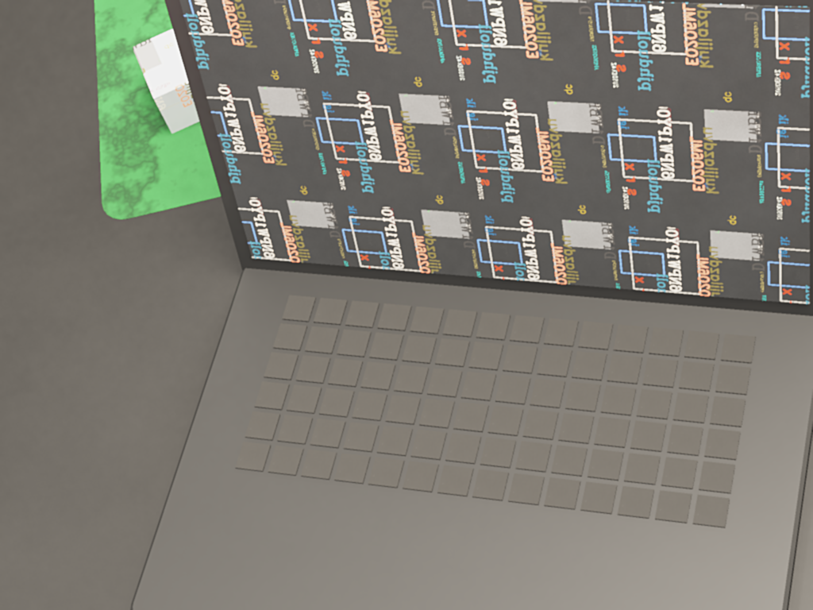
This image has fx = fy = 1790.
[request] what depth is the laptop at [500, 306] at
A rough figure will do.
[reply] The camera is 99 centimetres from the laptop at [500, 306].
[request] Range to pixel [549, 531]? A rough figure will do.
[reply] Approximately 91 centimetres.
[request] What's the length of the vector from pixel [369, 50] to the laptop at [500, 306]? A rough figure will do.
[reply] About 17 centimetres.
